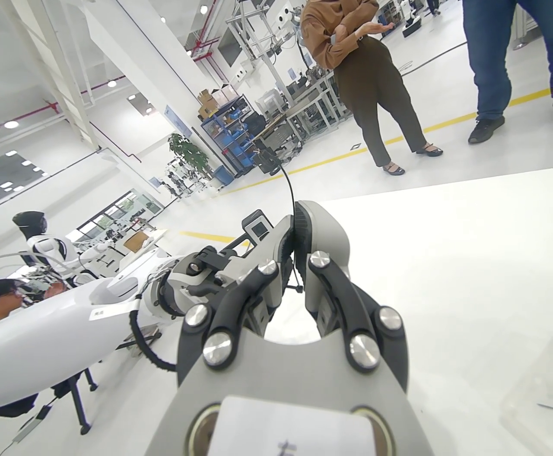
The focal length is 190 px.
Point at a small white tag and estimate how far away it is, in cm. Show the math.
Location: (250, 426)
Opposite edges: (216, 425), (371, 425)
Size in pixels = 371 - 216 = 155 px
Real size ≈ 3.6 cm
Depth = focal length · real size / size in pixels = 190 · 3.6 / 155 = 4.4 cm
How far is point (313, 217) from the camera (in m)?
0.110
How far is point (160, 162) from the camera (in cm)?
565.5
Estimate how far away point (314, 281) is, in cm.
8.8
